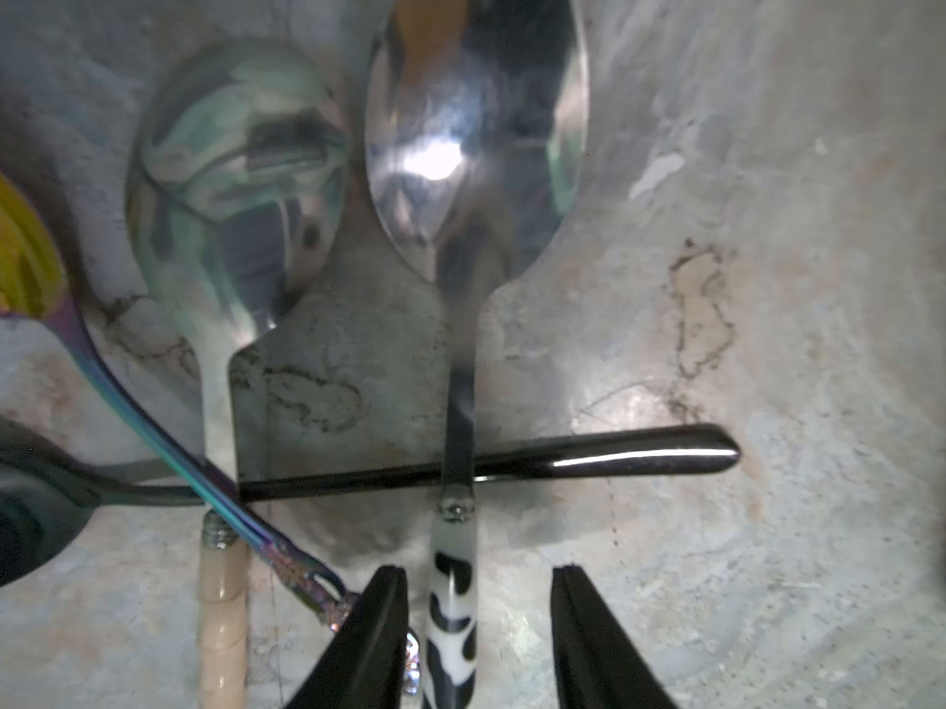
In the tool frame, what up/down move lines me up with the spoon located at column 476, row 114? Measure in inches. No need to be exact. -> Up by 4in.
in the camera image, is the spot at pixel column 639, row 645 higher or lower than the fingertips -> Lower.
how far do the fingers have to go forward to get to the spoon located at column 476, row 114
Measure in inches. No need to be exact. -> About 1in.
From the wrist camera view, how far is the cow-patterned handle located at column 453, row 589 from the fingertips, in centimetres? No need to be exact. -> About 1cm.
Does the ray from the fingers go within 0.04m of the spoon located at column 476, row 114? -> No.
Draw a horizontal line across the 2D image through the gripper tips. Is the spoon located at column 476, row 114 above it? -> Yes.
